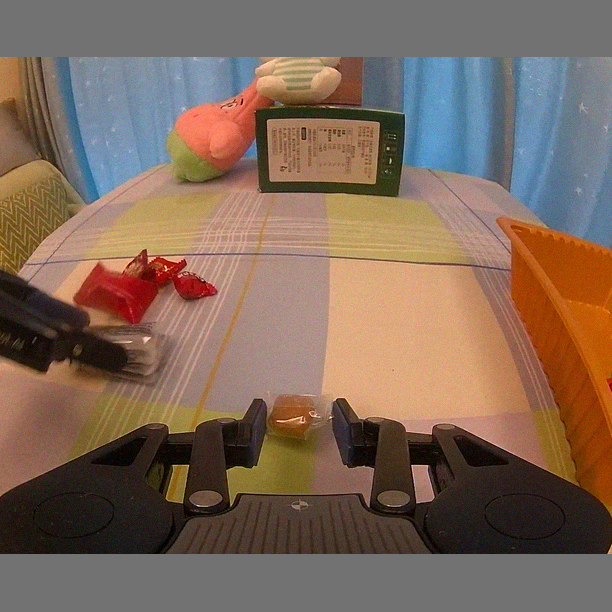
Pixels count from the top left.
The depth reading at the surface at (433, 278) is 28.9 cm.
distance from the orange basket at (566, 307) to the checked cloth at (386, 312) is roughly 14.1 cm
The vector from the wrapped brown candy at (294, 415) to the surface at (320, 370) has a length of 7.1 cm.
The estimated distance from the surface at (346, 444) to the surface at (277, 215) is 33.2 cm.
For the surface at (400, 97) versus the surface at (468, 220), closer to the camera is the surface at (468, 220).
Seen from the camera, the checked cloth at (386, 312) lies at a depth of 25.2 cm.
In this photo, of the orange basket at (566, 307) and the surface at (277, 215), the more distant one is the surface at (277, 215).
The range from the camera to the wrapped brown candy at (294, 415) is 13.8 cm.
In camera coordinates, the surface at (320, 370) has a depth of 20.7 cm.
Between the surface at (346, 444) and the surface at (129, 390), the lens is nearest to the surface at (346, 444).
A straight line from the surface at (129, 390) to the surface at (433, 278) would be 27.4 cm long.
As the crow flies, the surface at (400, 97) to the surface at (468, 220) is 37.1 cm.
